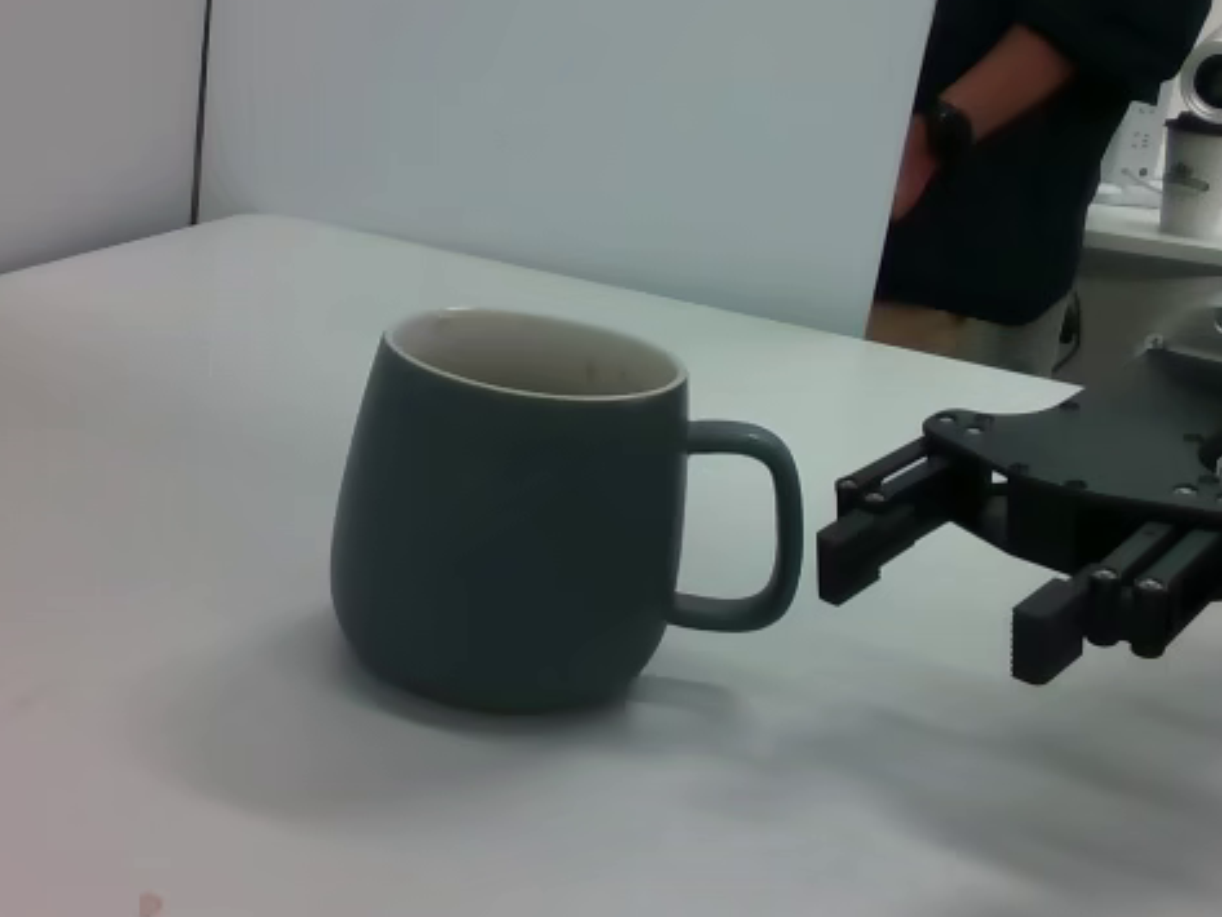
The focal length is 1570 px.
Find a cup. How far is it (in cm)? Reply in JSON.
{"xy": [510, 512], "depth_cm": 38.7}
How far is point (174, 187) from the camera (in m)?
0.876
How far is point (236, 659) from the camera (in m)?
0.415
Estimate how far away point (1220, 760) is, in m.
0.439
